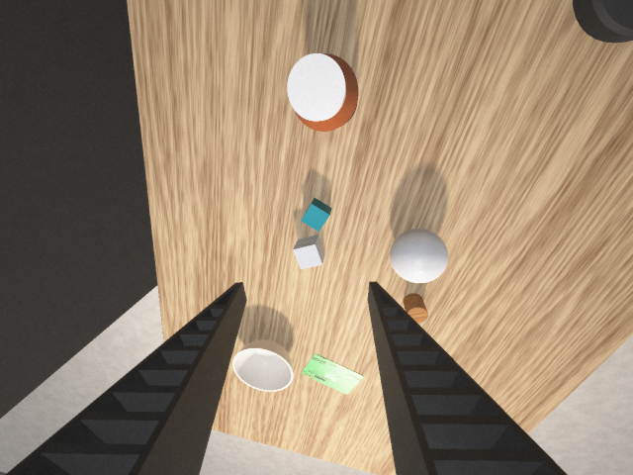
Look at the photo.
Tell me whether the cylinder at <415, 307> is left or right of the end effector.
Right, as far as I can tell.
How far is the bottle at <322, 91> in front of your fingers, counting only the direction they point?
5.5 centimeters from the fingertips.
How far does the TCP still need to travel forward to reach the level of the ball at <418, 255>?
I'd say 10.3 centimeters.
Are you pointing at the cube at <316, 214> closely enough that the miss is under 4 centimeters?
yes
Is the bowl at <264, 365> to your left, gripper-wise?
yes
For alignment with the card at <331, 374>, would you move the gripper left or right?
Right, judging by the image.
